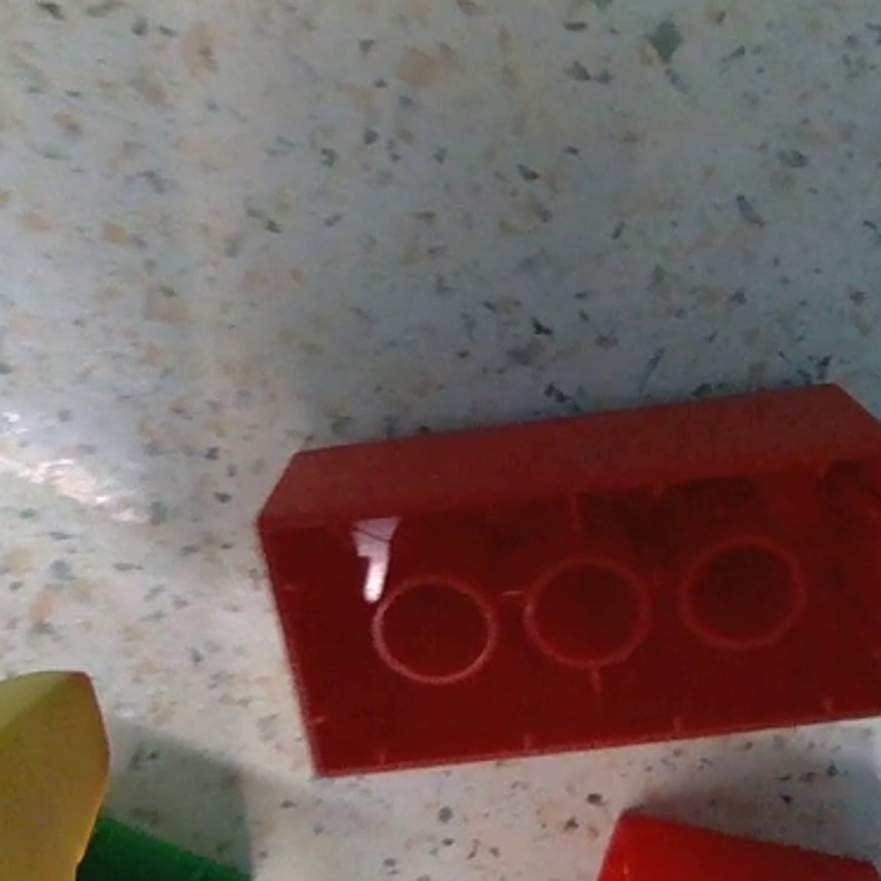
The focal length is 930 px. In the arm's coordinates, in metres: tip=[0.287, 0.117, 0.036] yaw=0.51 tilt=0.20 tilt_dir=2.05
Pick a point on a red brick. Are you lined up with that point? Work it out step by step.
Red brick: at (590, 580)
Where the gripper would land: (506, 680)
Gap right in the picture: about 0.009 m
Gap up in the picture: about 0.011 m
Picture right, in the arm's axes = (cos(yaw), sin(yaw)) = (cos(0.51), sin(0.51)) = (0.873, 0.488)
Picture up, in the arm's axes = (-sin(yaw), cos(yaw)) = (-0.488, 0.873)
Move = gap right * picture right + gap up * picture up = 0.009 * (0.873, 0.488) + 0.011 * (-0.488, 0.873) = (0.002, 0.014) m
Goal = tip + move = (0.287, 0.117) + (0.002, 0.014) = (0.289, 0.131) m
Length of the move = sqrt(0.002^2 + 0.014^2) = 0.014 m
Lined up (within 0.02 m)? 0.014 < 0.02, so yes
